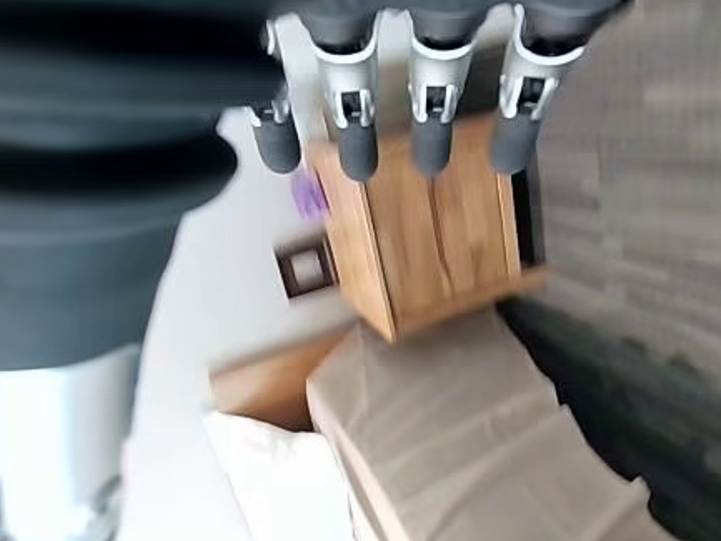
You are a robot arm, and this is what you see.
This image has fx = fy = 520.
line length the surface at x=621, y=273 to the surface at x=716, y=461: 1.2 ft.
line length the surface at x=551, y=210 to the surface at x=242, y=370: 2.8 ft.
line length the surface at x=323, y=478 to the surface at x=287, y=516: 0.5 ft.
the surface at x=287, y=516 observed depth: 4.1 ft.
nearer of the surface at x=716, y=461 and the surface at x=551, y=210: The surface at x=716, y=461.
the surface at x=242, y=370 compared to the surface at x=621, y=273, nearer: The surface at x=621, y=273.
farther of the surface at x=305, y=320 and the surface at x=323, y=478: The surface at x=305, y=320.
